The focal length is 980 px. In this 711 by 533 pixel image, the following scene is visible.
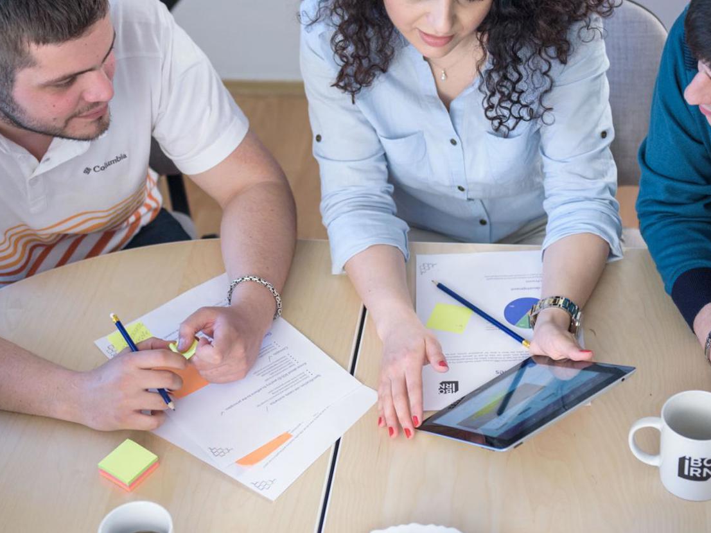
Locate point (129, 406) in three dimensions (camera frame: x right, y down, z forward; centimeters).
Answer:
(-28, 18, 123)

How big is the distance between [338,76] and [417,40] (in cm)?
15

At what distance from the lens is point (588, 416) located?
1.24 m

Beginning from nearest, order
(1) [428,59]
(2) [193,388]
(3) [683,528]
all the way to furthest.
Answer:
(3) [683,528]
(2) [193,388]
(1) [428,59]

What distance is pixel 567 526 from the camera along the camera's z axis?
1.10 m

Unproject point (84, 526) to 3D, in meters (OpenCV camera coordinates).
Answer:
(-0.31, 0.30, 1.14)

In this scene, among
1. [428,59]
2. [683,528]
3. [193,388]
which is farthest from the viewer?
[428,59]

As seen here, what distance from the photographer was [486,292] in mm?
1460

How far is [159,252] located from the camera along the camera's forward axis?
159cm

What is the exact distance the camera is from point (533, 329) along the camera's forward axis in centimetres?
137

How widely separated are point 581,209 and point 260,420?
2.04ft

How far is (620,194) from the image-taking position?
3028 millimetres

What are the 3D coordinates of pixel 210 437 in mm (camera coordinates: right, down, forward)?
(-183, 216, 1238)

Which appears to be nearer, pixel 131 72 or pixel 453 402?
pixel 453 402

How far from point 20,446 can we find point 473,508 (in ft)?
1.89

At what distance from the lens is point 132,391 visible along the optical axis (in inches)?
48.6

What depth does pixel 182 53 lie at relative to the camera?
163cm

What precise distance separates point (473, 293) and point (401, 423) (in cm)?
30

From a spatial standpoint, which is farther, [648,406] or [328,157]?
[328,157]

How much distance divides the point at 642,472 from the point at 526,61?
670mm

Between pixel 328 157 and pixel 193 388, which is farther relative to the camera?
pixel 328 157

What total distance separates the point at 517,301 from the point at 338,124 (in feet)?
1.39

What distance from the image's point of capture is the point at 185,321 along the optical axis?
136 cm
